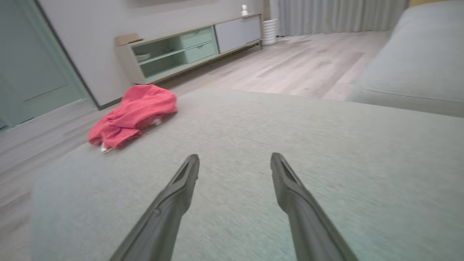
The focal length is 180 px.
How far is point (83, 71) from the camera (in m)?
1.618
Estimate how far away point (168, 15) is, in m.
1.996
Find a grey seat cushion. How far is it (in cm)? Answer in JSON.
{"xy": [372, 155], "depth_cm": 18.3}
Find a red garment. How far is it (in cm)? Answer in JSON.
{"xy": [139, 99], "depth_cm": 41.1}
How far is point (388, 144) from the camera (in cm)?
19.2
